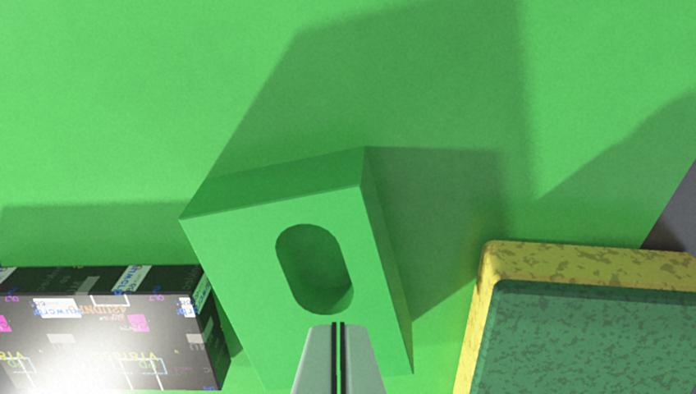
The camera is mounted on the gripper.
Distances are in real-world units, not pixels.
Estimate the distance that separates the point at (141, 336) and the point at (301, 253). About 6.8 cm.
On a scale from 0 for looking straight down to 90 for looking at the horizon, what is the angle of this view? About 31 deg.
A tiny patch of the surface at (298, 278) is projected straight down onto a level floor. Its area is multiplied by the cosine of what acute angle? About 90 deg.
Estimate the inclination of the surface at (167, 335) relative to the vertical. About 90 deg.
